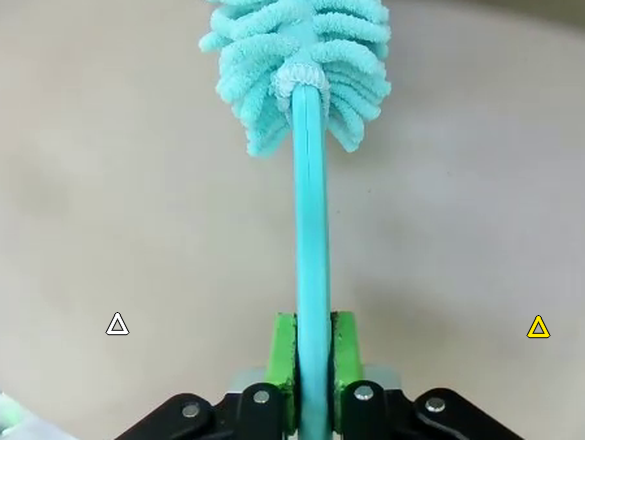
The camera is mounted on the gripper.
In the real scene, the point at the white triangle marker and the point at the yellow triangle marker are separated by 314 millimetres, point to point.
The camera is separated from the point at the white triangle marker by 357 millimetres.
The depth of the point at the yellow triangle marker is 276 millimetres.
